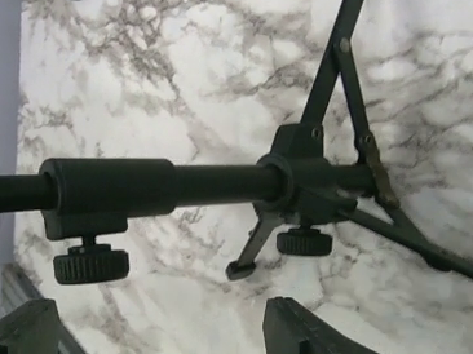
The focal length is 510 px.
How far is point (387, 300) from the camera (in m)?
0.235
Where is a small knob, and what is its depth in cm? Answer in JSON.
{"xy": [300, 242], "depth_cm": 20.0}
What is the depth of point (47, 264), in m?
0.618
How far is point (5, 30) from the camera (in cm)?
65.4
